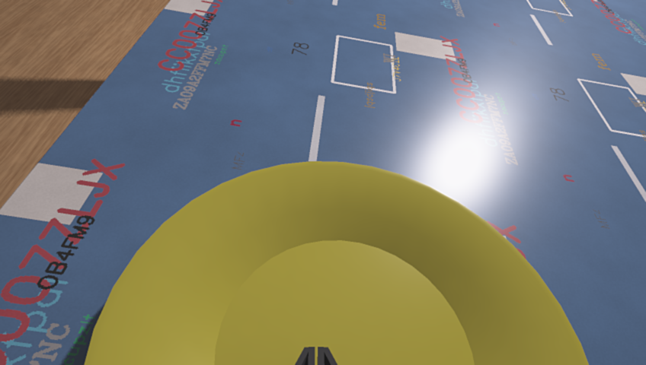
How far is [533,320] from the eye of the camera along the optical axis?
0.155 meters

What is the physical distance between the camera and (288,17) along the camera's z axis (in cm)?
32.4

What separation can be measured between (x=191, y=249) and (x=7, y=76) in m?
1.768

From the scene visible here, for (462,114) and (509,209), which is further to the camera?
(462,114)

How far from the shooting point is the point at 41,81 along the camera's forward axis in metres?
1.472

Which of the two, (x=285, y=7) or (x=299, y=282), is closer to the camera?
(x=299, y=282)

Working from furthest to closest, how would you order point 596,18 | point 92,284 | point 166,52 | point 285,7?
point 596,18, point 285,7, point 166,52, point 92,284

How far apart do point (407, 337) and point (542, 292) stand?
5.9 centimetres

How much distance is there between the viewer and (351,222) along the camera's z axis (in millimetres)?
182

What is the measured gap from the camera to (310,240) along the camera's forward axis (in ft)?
0.578

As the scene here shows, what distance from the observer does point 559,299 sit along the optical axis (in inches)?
7.09

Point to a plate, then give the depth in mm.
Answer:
(330, 280), 165 mm

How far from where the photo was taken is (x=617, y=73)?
0.343 metres

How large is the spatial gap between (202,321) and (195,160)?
0.294 ft

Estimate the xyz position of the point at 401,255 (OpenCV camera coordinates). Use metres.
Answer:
(0.035, 0.033, 0.178)

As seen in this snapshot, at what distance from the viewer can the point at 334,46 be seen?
30.3 cm

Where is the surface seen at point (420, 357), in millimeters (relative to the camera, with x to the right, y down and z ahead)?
(37, 66, 149)

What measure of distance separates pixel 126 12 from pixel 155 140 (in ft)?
6.686
